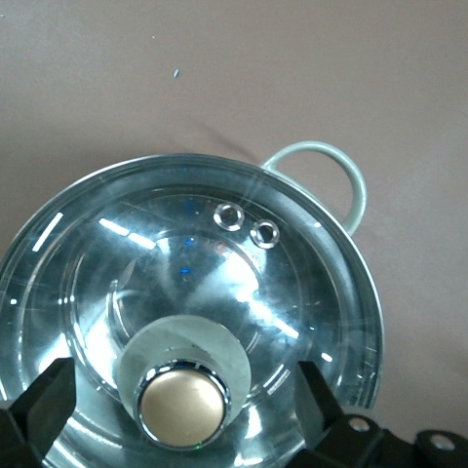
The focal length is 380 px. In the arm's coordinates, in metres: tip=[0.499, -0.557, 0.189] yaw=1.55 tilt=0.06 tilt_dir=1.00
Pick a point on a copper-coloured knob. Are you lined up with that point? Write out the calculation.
Copper-coloured knob: pixel (183, 404)
Going straight down, the gripper lands at: (186, 376)
Gap right in the picture ≈ -0.002 m
Gap up in the picture ≈ -0.012 m
Picture right, in the arm's axes = (cos(yaw), sin(yaw)) = (cos(1.55), sin(1.55)) = (0.021, 1.000)
Picture up, in the arm's axes = (-sin(yaw), cos(yaw)) = (-1.000, 0.021)
Move = gap right * picture right + gap up * picture up = -0.002 * (0.021, 1.000) + (-0.012) * (-1.000, 0.021) = (0.012, -0.002) m
Target = tip + move = (0.499, -0.557) + (0.012, -0.002) = (0.511, -0.559) m
Distance to move = sqrt(0.012^2 + (-0.002)^2) = 0.012 m
Lined up (within 0.02 m)? 0.012 < 0.02, so yes
